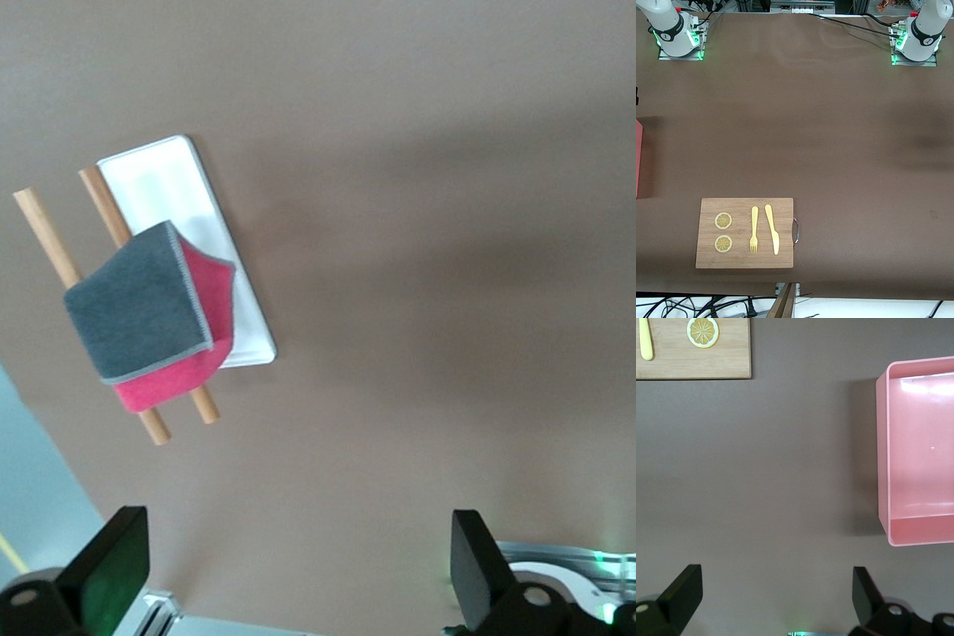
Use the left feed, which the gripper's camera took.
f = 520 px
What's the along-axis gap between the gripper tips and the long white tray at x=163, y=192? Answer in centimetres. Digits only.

32.8

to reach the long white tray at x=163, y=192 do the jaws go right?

no

